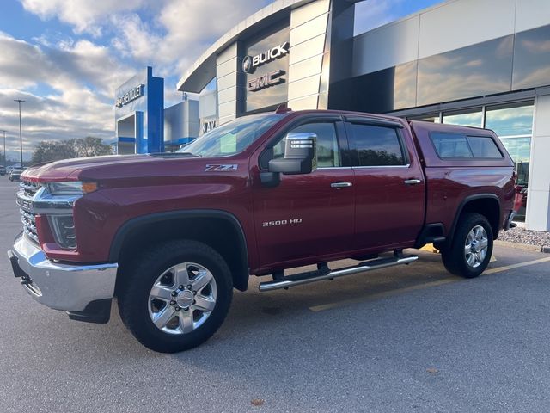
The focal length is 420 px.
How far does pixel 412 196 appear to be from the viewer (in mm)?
4938

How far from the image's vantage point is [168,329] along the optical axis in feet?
11.3

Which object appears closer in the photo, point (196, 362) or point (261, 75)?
point (196, 362)

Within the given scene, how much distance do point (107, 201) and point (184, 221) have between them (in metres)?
0.69

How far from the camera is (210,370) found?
3.20 meters

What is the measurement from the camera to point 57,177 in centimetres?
312

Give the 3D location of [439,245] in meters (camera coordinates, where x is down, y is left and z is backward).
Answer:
(0.53, -2.24, -5.66)

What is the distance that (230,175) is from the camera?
3.59 meters

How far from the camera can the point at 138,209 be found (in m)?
3.19

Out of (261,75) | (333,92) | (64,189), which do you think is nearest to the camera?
(64,189)

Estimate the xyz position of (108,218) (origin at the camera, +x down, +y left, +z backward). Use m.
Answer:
(0.09, 1.24, -3.09)

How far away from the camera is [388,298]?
497 centimetres

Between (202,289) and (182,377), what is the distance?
73 cm

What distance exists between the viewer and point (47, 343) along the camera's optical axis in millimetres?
3625

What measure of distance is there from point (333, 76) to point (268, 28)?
222 inches

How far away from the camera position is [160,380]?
304 centimetres

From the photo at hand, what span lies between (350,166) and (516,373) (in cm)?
234

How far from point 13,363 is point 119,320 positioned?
3.37 ft

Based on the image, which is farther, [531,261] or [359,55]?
[359,55]

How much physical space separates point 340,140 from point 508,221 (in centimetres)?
361

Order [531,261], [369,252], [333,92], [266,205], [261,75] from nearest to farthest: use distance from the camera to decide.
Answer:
1. [266,205]
2. [369,252]
3. [531,261]
4. [333,92]
5. [261,75]

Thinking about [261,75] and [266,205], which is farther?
[261,75]

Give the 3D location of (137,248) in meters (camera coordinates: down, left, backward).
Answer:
(0.35, 1.15, -3.49)
